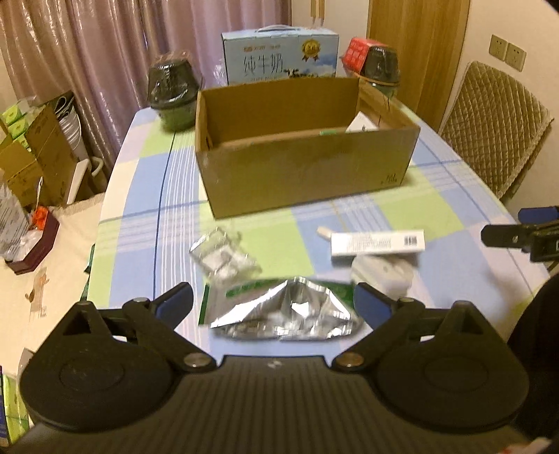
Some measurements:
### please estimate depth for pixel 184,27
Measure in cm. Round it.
Maybe 108 cm.

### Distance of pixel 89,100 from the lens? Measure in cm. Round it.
Pixel 89,100 sits about 112 cm away.

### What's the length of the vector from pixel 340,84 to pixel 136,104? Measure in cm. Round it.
Around 137 cm.

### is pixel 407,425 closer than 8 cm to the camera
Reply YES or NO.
YES

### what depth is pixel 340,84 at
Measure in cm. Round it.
47 cm.

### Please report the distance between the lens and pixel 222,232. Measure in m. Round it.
It's roughly 0.34 m from the lens.

